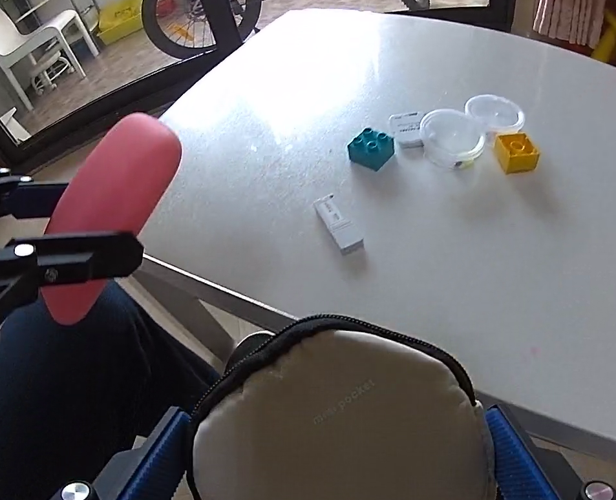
Which is more close to camera, the pouch at pixel 341,476 or the spot at 219,198?
=> pouch at pixel 341,476
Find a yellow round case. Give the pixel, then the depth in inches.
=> Not in view
